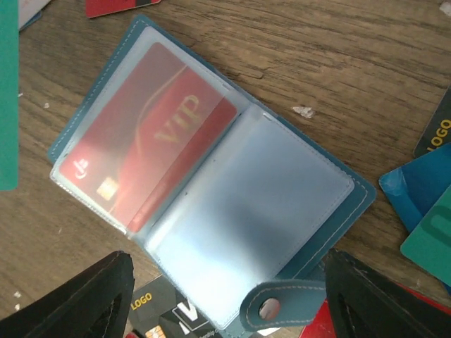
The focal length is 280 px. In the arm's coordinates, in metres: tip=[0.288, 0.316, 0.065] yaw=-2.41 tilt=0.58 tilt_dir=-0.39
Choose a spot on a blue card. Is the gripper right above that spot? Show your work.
Blue card: at (412, 186)
Where the gripper would land: (250, 247)
Gap right in the image ≈ 0.072 m
Gap up in the image ≈ 0.029 m
Image right, in the arm's axes = (cos(yaw), sin(yaw)) = (cos(-2.41), sin(-2.41)) = (-0.744, -0.668)
Image up, in the arm's axes = (-sin(yaw), cos(yaw)) = (0.668, -0.744)
Move = gap right × image right + gap up × image up = 0.072 × (-0.744, -0.668) + 0.029 × (0.668, -0.744) = (-0.034, -0.070) m
Target = tip + move = (0.288, 0.316) + (-0.034, -0.070) = (0.254, 0.246) m
Distance to move = √((-0.034)² + (-0.070)²) = 0.078 m
Lined up (within 0.02 m)? 0.078 ≥ 0.02, so no
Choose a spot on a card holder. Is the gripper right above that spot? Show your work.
Card holder: at (270, 224)
Where the gripper would land: (250, 247)
Gap right in the image ≈ 0.010 m
Gap up in the image ≈ 0.011 m
Image right, in the arm's axes = (cos(yaw), sin(yaw)) = (cos(-2.41), sin(-2.41)) = (-0.744, -0.668)
Image up, in the arm's axes = (-sin(yaw), cos(yaw)) = (0.668, -0.744)
Move = gap right × image right + gap up × image up = 0.010 × (-0.744, -0.668) + 0.011 × (0.668, -0.744) = (0.000, -0.015) m
Target = tip + move = (0.288, 0.316) + (0.000, -0.015) = (0.288, 0.301) m
Distance to move = √(0.000² + (-0.015)²) = 0.015 m
Lined up (within 0.02 m)? 0.015 < 0.02, so yes
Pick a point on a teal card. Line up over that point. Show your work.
Teal card: at (426, 246)
Where the gripper would land: (250, 247)
Gap right in the image ≈ 0.077 m
Gap up in the image ≈ 0.003 m
Image right, in the arm's axes = (cos(yaw), sin(yaw)) = (cos(-2.41), sin(-2.41)) = (-0.744, -0.668)
Image up, in the arm's axes = (-sin(yaw), cos(yaw)) = (0.668, -0.744)
Move = gap right × image right + gap up × image up = 0.077 × (-0.744, -0.668) + 0.003 × (0.668, -0.744) = (-0.055, -0.054) m
Target = tip + move = (0.288, 0.316) + (-0.055, -0.054) = (0.233, 0.262) m
Distance to move = √((-0.055)² + (-0.054)²) = 0.077 m
Already lined up (within 0.02 m)? 0.077 ≥ 0.02, so no
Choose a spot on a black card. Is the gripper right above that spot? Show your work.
Black card: at (435, 135)
Where the gripper would land: (250, 247)
Gap right in the image ≈ 0.082 m
Gap up in the image ≈ 0.053 m
Image right, in the arm's axes = (cos(yaw), sin(yaw)) = (cos(-2.41), sin(-2.41)) = (-0.744, -0.668)
Image up, in the arm's axes = (-sin(yaw), cos(yaw)) = (0.668, -0.744)
Move = gap right × image right + gap up × image up = 0.082 × (-0.744, -0.668) + 0.053 × (0.668, -0.744) = (-0.026, -0.094) m
Target = tip + move = (0.288, 0.316) + (-0.026, -0.094) = (0.262, 0.222) m
Distance to move = √((-0.026)² + (-0.094)²) = 0.098 m
Lined up (within 0.02 m)? 0.098 ≥ 0.02, so no
